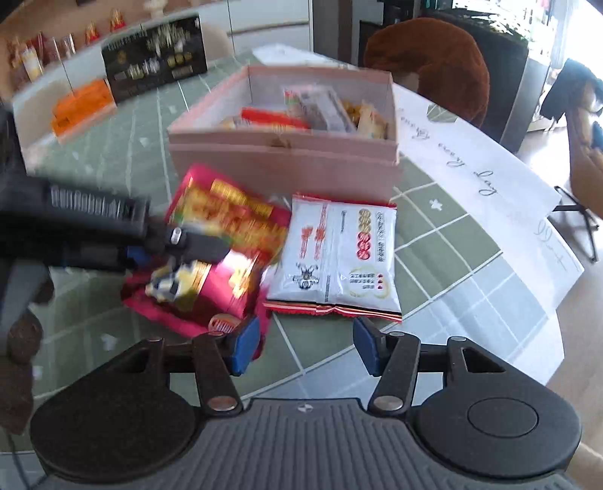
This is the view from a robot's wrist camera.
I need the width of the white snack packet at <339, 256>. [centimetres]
My estimate is 8.0 centimetres.
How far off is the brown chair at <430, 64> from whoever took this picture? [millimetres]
695 millimetres from the camera.
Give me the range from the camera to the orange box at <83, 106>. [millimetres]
391 millimetres or so.
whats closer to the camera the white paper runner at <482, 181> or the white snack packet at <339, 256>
The white snack packet.
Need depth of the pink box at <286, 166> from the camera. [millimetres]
Close to 220 millimetres.
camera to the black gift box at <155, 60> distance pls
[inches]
Its depth is about 17.8 inches.
